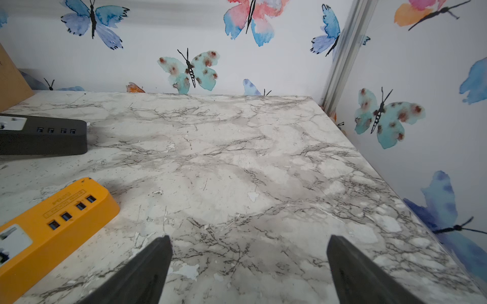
Distance the end effector must still advance to draw even with the orange power strip? Reply in plain English.
The orange power strip is 1.6 in ahead.
how much do we shift the wrist sideways to center the fingers on the orange power strip
Reply in plain English.
Just about 7.0 in left.
